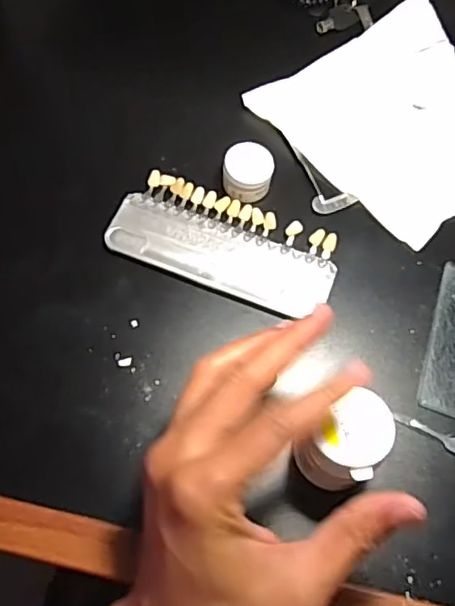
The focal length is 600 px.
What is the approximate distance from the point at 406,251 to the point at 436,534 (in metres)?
0.173

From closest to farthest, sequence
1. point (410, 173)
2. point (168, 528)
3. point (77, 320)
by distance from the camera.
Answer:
point (168, 528) → point (77, 320) → point (410, 173)

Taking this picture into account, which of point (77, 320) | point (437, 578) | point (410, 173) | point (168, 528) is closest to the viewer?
point (168, 528)

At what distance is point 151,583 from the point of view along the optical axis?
0.271 m

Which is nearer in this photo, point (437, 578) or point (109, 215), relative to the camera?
point (437, 578)

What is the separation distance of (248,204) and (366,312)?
10.7 centimetres

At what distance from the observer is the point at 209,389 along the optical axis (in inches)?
10.92

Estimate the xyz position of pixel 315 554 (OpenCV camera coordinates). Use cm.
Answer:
(3.7, 10.3, 25.8)

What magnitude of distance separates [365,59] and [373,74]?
0.66 inches

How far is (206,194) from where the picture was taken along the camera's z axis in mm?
406

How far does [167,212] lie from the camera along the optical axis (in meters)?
0.401

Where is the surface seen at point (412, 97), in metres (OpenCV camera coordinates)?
(0.144, -0.160, 0.448)

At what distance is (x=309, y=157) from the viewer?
1.398 ft

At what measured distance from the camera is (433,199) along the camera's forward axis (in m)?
0.416

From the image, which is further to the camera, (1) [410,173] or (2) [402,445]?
(1) [410,173]

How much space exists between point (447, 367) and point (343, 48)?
27.1 cm

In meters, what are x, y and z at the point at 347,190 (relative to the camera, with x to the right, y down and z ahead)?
(0.086, -0.081, 0.420)

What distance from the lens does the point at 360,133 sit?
43.8cm

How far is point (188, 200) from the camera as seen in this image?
1.333 feet

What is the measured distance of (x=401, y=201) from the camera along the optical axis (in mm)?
416

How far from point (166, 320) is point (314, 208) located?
0.129 meters

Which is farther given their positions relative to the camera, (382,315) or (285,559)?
(382,315)

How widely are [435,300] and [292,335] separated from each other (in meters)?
0.150
